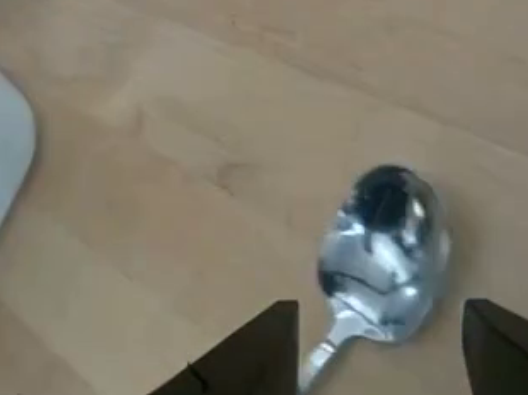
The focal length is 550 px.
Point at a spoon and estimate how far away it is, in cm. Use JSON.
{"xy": [373, 263], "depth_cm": 14.1}
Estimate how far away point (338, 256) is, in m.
0.147
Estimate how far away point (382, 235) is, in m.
0.138
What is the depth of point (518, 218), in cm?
14.1
